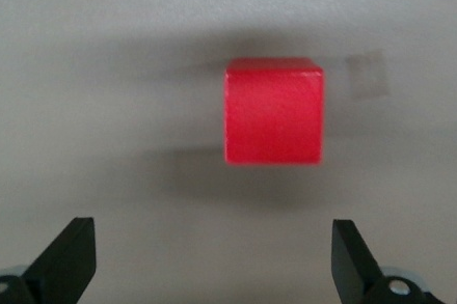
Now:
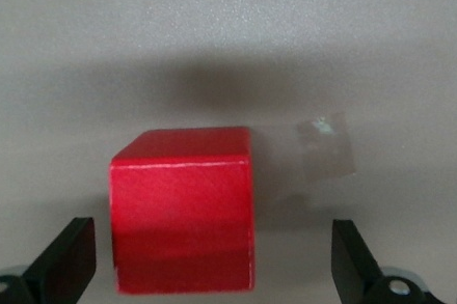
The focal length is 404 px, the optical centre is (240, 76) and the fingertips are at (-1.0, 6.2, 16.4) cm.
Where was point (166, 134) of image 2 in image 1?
[255, 59]
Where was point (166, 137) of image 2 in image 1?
[256, 60]
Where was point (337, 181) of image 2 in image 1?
[374, 101]
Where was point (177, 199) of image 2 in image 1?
[272, 97]
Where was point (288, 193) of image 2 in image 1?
[338, 107]
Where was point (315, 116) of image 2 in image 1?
[360, 52]
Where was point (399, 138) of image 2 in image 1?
[422, 71]
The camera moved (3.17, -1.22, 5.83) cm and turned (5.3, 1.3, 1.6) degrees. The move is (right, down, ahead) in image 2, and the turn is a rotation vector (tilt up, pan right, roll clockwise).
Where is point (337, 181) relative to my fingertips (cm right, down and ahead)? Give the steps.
Same point in image 1: (374, 101)
Lens distortion: small
Corrected for the turn = (374, 101) rotated by (-5.3, -1.3, -1.6) degrees = (366, 135)
Shift in y = 135 - 181 = -46 px
Pixels from centre = 135 - 76 = 59 px
Depth = (focal length * move down - pixels from centre * move ahead) / shift = (404 * (-1.22) - 59 * 5.83) / (-46) = (-492.88 - 343.97) / (-46) = -836.85 / (-46) = 18.2 cm
Right of the camera = (x - centre x) * depth / focal length = (337 - 240) * 18.2 / 404 = 4.4 cm
Down from the camera = (y - centre y) * depth / focal length = (181 - 76) * 18.2 / 404 = 4.7 cm
Offset = (right, down, depth) - fingertips = (4.4, 4.7, 18.2) - (-1.0, 6.2, 16.4) = (5.4, -1.5, 1.8) cm
Would the fingertips close on that exact spot? no
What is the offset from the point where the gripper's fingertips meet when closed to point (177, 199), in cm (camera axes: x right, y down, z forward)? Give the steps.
Same point in image 1: (272, 97)
Lens distortion: small
Corrected for the turn = (272, 97) rotated by (-5.3, -1.3, -1.6) degrees = (264, 134)
Shift in x = 264 - 177 = 87 px
Pixels from centre = 264 - 240 = 24 px
Depth = (focal length * move right - pixels from centre * move ahead) / shift = (404 * 3.17 - 24 * 5.83) / 87 = (1280.68 - 139.92) / 87 = 1140.76 / 87 = 13.1 cm
Right of the camera = (x - centre x) * depth / focal length = (177 - 240) * 13.1 / 404 = -2.0 cm
Down from the camera = (y - centre y) * depth / focal length = (199 - 76) * 13.1 / 404 = 4.0 cm
Offset = (right, down, depth) - fingertips = (-2.0, 4.0, 13.1) - (-1.0, 6.2, 16.4) = (-1.0, -2.2, -3.3) cm
Would the fingertips close on that exact spot? no
